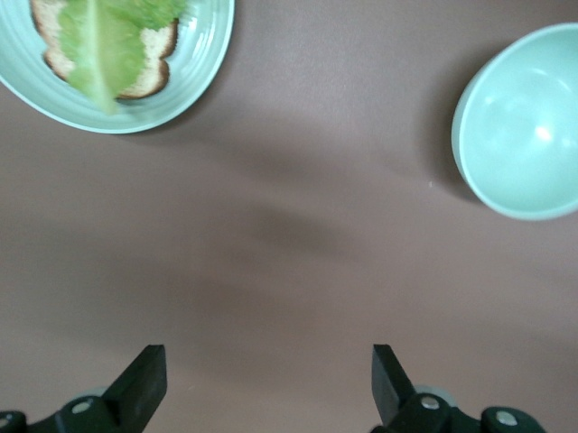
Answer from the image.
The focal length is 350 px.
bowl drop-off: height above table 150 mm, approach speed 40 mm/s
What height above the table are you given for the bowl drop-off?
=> 150 mm
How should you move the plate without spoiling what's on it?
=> I should grip it by the rim and keep it level so the food doesn't slide off.
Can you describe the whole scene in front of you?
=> I'm looking down at a smooth, greyish-brown surface with soft shadows across it. A mint-coloured plate holding bread topped with lettuce is at the upper left, and a matching empty bowl is at the upper right. The two black fingers of my gripper reach in from the bottom, with nothing between them.
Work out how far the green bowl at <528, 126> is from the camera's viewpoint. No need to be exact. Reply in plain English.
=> Somewhere near 29 cm.
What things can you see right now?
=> I can see a plate, a slice of bread, lettuce, a bowl and my gripper fingers.
